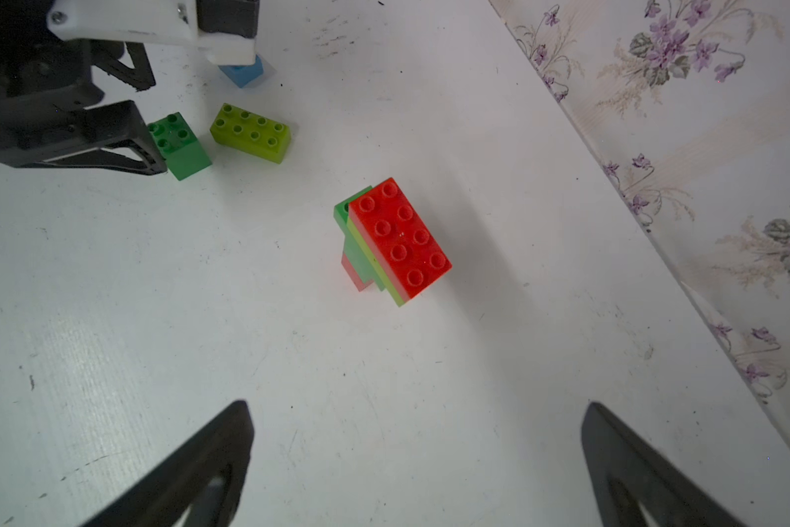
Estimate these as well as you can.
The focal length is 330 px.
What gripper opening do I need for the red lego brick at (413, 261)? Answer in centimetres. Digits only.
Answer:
3
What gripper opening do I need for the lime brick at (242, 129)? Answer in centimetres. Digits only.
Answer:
4
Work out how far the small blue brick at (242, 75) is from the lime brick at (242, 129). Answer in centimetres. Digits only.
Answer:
7
